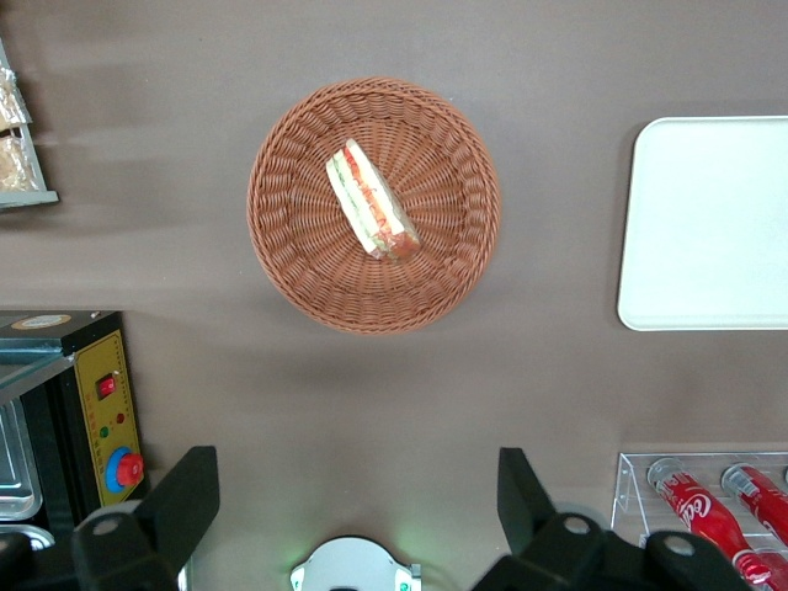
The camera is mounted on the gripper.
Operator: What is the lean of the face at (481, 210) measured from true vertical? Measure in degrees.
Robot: 31
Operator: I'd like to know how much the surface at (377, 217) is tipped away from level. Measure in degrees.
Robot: 41
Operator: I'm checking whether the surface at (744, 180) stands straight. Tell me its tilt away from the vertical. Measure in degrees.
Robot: 90
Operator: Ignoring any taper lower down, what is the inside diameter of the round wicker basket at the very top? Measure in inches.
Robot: 10.8
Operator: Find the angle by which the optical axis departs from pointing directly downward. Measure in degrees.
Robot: 14
